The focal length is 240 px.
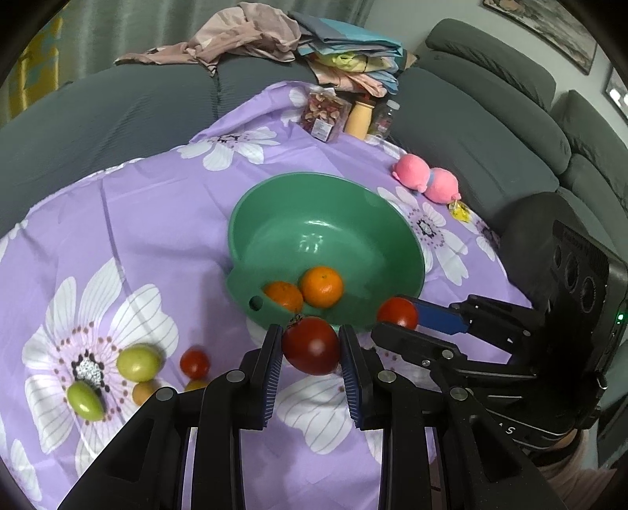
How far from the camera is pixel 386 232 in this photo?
301 mm

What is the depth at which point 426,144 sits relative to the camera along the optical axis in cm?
59.7

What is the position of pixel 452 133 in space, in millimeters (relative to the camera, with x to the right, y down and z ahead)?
(418, -404, 551)

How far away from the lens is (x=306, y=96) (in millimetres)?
500

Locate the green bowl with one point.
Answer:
(274, 204)

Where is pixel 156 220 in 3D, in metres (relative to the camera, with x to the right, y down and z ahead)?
(-0.217, -0.067, 0.279)

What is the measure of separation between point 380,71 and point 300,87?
0.329 metres

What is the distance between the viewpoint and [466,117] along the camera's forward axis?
1.746 feet

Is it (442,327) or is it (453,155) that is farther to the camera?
(453,155)

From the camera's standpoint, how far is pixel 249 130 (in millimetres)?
495

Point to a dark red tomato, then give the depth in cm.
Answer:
(309, 345), 10.5 cm

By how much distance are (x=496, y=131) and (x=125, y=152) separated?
39.27 inches

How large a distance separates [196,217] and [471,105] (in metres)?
0.861

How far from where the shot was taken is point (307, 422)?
179 mm

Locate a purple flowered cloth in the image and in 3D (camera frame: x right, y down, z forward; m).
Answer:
(156, 219), at (-0.217, -0.069, 0.280)

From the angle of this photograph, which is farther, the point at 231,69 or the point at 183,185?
the point at 231,69

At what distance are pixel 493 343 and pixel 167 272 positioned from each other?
0.975ft

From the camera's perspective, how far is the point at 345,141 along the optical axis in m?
0.598

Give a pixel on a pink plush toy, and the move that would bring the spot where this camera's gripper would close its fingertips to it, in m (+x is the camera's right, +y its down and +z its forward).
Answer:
(425,179), offset (0.266, -0.247, 0.368)

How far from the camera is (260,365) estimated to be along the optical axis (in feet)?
0.279

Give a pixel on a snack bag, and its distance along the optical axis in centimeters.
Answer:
(322, 117), 50.2 centimeters

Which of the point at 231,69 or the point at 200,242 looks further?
the point at 231,69

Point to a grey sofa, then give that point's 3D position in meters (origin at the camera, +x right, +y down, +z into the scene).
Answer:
(490, 117), at (0.579, -0.495, 0.510)
